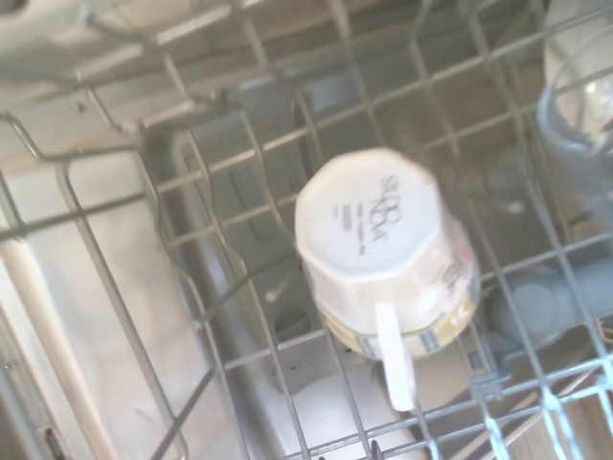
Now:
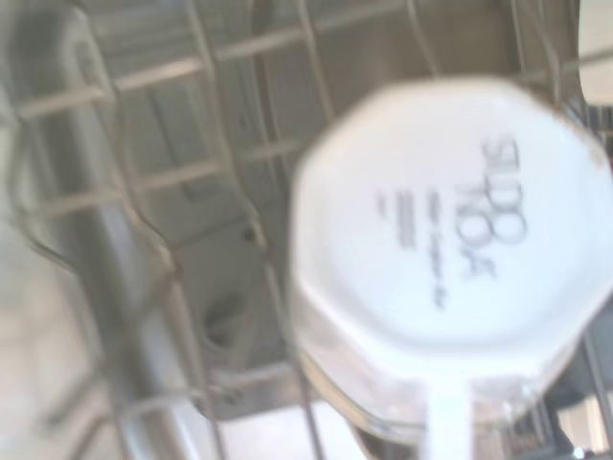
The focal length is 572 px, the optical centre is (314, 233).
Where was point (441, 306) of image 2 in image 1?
[363, 254]
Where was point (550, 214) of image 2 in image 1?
[410, 208]
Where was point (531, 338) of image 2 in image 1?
[398, 261]
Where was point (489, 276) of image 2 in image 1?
[384, 238]
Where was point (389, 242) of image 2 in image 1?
[339, 229]
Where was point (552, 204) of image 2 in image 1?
[411, 203]
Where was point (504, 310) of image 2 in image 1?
[388, 252]
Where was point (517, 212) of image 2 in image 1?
[396, 209]
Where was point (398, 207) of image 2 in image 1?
[344, 213]
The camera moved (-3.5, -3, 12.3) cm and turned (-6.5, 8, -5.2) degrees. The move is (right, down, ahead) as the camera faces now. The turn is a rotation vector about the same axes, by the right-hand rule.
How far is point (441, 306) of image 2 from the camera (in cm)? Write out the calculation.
Match in image 1: (363, 254)
Lens distortion: small
With the camera's turn undone = (363, 254) rotated by (6.5, -8, 5.2) degrees = (284, 190)
Parallax in x = 284 - 441 = -157 px
Pixels from centre = 284 - 314 = -30 px
Depth = (focal length · move right - pixels from centre · move ahead) / parallax = (572 · (-3.5) - (-30) · 12.3) / (-157) = (-2002 - (-369)) / (-157) = -1633 / (-157) = 10.4 cm
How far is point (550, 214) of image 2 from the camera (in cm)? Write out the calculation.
Match in image 1: (410, 208)
Lens distortion: small
With the camera's turn undone = (410, 208) rotated by (6.5, -8, 5.2) degrees = (335, 148)
Parallax in x = 335 - 550 = -215 px
Pixels from centre = 335 - 314 = 21 px
Depth = (focal length · move right - pixels from centre · move ahead) / parallax = (572 · (-3.5) - 21 · 12.3) / (-215) = (-2002 - 258.3) / (-215) = -2260.3 / (-215) = 10.5 cm
